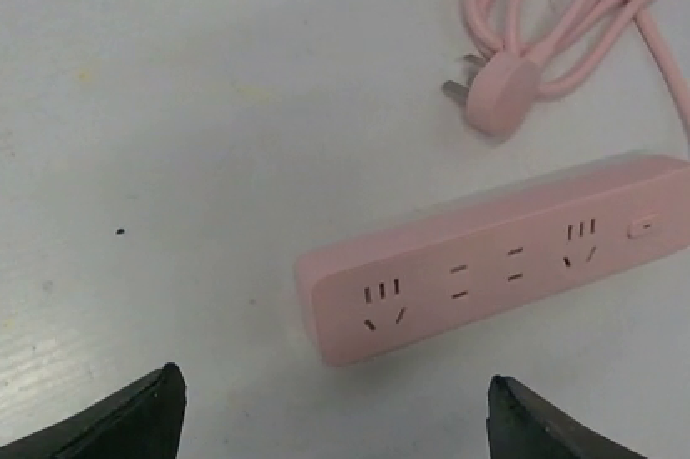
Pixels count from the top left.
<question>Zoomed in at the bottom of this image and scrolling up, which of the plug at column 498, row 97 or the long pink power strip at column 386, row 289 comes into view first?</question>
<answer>the long pink power strip</answer>
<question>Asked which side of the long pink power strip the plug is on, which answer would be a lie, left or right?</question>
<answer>left</answer>
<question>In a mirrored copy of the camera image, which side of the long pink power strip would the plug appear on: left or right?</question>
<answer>left</answer>
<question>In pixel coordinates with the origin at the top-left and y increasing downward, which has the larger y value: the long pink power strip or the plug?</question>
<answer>the long pink power strip</answer>
